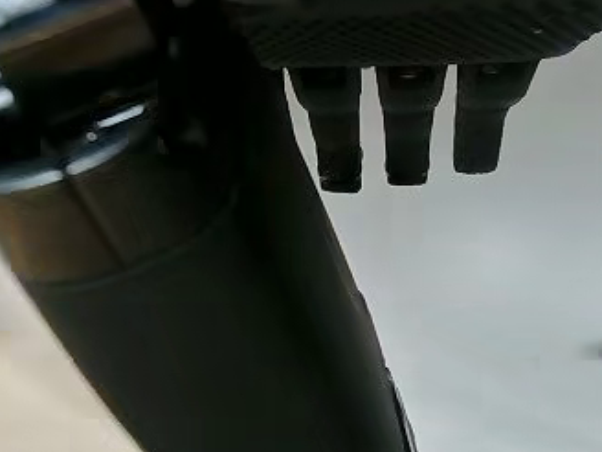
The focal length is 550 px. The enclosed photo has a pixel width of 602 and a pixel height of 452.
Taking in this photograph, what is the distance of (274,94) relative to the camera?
6.6 cm

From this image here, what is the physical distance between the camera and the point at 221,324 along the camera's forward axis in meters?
0.06

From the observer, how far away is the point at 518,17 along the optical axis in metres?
0.06

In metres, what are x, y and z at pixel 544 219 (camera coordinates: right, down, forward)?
(0.100, -0.003, 0.219)

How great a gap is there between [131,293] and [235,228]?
0.041 feet

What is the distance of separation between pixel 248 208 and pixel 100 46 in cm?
1.9

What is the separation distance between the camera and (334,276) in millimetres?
70

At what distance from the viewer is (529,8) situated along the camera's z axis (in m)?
0.05

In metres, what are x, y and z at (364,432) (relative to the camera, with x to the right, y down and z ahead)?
(0.009, 0.030, 0.077)

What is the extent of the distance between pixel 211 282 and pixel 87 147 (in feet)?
0.06

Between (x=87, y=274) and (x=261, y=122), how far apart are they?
0.02m

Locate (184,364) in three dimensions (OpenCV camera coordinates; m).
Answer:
(-0.013, 0.016, 0.063)

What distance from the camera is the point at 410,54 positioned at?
67mm

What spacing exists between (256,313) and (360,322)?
0.02m

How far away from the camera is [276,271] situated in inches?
2.42

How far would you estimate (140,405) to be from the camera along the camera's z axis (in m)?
0.07

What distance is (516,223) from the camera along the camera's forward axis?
0.740 ft
